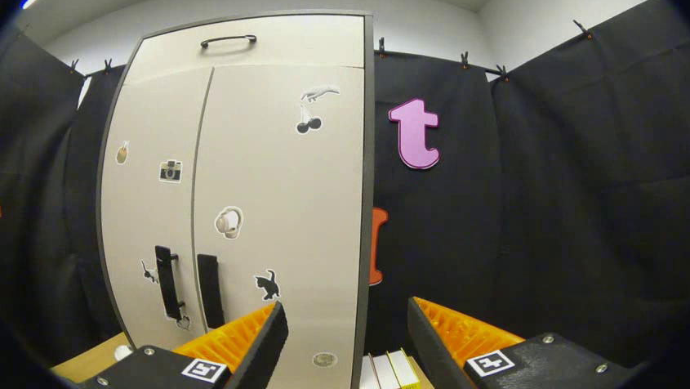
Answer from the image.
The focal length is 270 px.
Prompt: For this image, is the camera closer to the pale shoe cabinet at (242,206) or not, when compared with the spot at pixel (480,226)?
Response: yes

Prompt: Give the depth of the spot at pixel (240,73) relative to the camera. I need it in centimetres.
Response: approximately 40.8 cm

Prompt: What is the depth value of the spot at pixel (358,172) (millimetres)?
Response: approximately 405 mm

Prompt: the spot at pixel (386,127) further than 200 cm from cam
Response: no

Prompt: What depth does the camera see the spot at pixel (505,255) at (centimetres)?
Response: approximately 81.9 cm

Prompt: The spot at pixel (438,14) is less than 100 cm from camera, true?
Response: no

